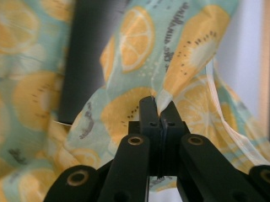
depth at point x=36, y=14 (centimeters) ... 14.5
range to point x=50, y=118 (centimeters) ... 13.9
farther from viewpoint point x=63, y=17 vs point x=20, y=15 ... point x=63, y=17
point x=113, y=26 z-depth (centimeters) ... 14.4
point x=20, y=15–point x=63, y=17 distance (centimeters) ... 3.2
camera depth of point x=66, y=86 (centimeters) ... 14.4
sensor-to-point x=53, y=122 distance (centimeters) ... 13.7
